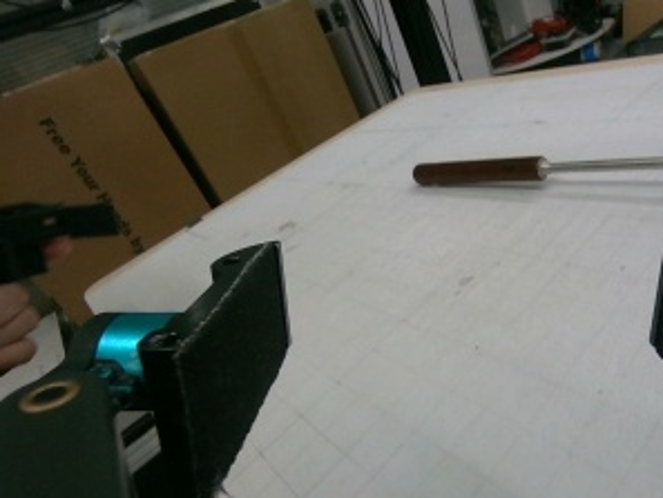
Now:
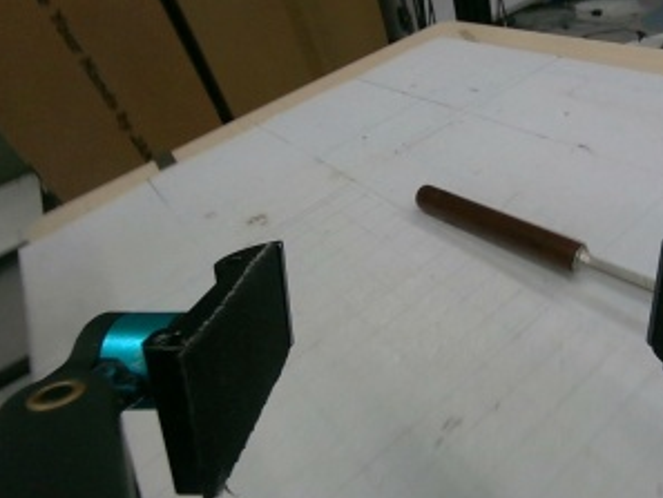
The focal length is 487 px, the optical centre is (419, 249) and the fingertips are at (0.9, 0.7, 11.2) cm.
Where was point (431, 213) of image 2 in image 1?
[427, 183]
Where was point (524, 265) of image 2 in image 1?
[504, 191]
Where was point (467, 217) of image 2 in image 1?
[454, 173]
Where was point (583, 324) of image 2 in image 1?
[555, 208]
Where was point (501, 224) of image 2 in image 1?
[479, 167]
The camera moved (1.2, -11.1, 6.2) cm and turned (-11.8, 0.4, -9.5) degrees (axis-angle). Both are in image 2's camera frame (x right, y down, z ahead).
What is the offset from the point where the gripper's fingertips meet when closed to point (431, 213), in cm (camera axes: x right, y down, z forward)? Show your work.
In image 1: (427, 183)
Lens distortion: small
Corrected for the turn = (427, 183) rotated by (11.8, -0.4, 9.5) degrees = (444, 79)
Parallax in y = 79 - 213 = -134 px
Pixels from centre = 79 - 249 = -170 px
Depth = (focal length × move down - pixels from centre × move ahead) / parallax = (487 × (-11.1) - (-170) × 6.2) / (-134) = (-5405.7 - (-1054)) / (-134) = -4351.7 / (-134) = 32.5 cm
Right of the camera = (x - centre x) × depth / focal length = (431 - 419) × 32.5 / 487 = 0.8 cm
Down from the camera = (y - centre y) × depth / focal length = (213 - 249) × 32.5 / 487 = -2.4 cm
Offset = (right, down, depth) - fingertips = (0.8, -2.4, 32.5) - (0.9, 0.7, 11.2) = (-0.1, -3.1, 21.3) cm
Between the fingers? no
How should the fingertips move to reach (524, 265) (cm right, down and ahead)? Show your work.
In image 1: (504, 191)
Lens distortion: small
Corrected for the turn = (504, 191) rotated by (11.8, -0.4, 9.5) degrees = (522, 101)
Parallax in y = 101 - 265 = -164 px
Pixels from centre = 101 - 249 = -148 px
Depth = (focal length × move down - pixels from centre × move ahead) / parallax = (487 × (-11.1) - (-148) × 6.2) / (-164) = (-5405.7 - (-917.6)) / (-164) = -4488.1 / (-164) = 27.4 cm
Right of the camera = (x - centre x) × depth / focal length = (524 - 419) × 27.4 / 487 = 5.9 cm
Down from the camera = (y - centre y) × depth / focal length = (265 - 249) × 27.4 / 487 = 0.9 cm
Offset = (right, down, depth) - fingertips = (5.9, 0.9, 27.4) - (0.9, 0.7, 11.2) = (5.0, 0.2, 16.2) cm
Between the fingers? no
